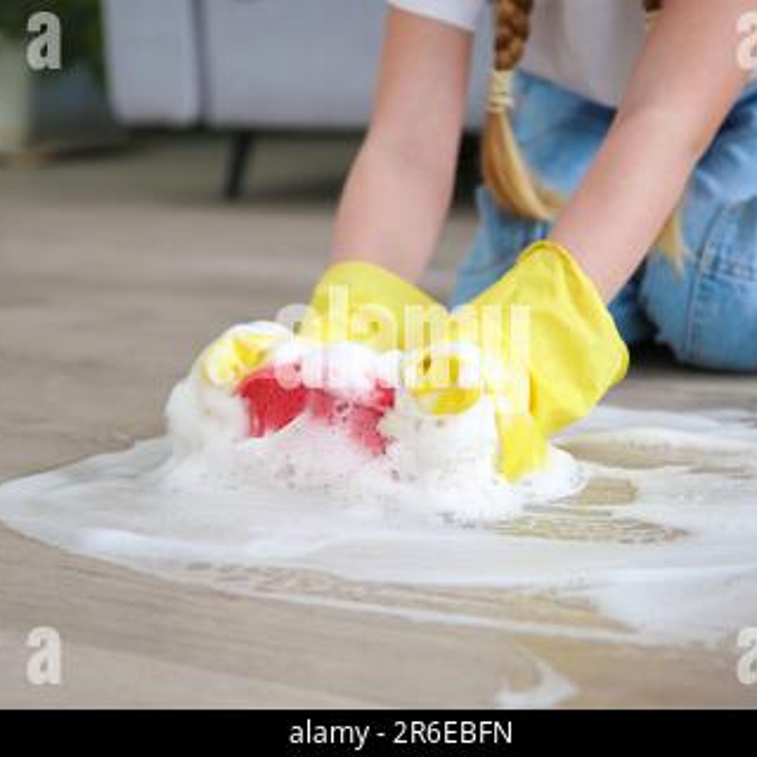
Give your best guess for how wide the sofa leg at pixel x=237, y=164 is. Reply in plain English.
Answer:
Around 3 centimetres, I'd say.
Please compute the straight-line distance between the yellow rubber glove at pixel x=332, y=320 and the red sponge at pixel x=320, y=405. Reply in plain English.
Answer:
It's about 9 centimetres.
